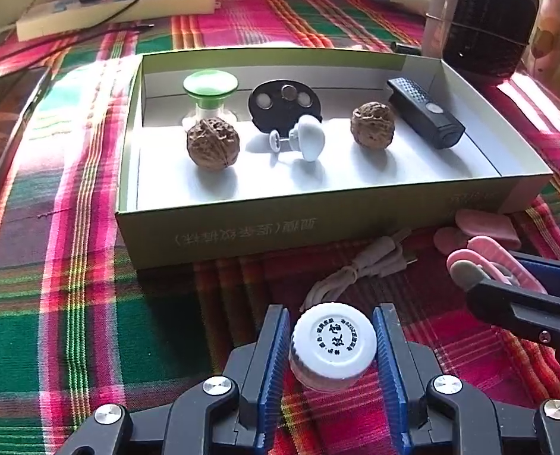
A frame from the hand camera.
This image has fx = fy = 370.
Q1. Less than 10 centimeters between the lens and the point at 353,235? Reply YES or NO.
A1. NO

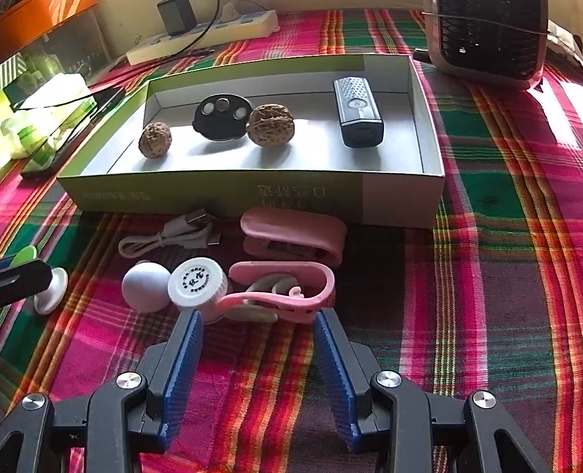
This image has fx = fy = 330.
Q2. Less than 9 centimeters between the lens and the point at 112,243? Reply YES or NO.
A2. NO

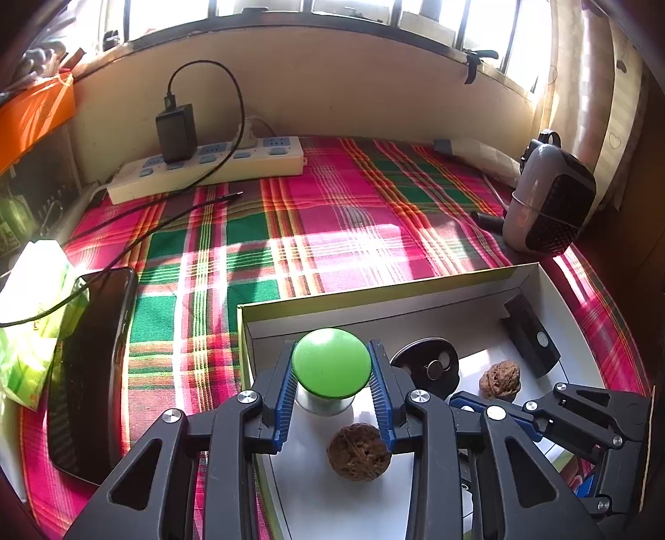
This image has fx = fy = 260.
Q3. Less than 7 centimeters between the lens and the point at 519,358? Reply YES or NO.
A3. NO

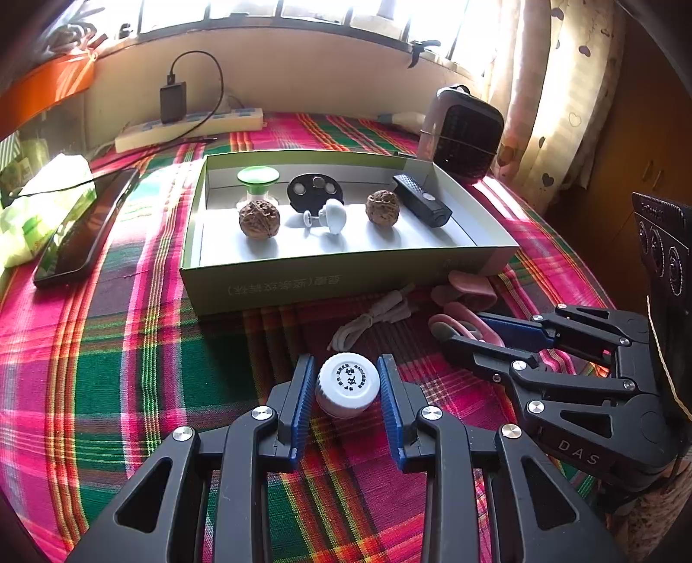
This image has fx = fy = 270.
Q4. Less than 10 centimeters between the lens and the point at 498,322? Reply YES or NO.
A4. NO

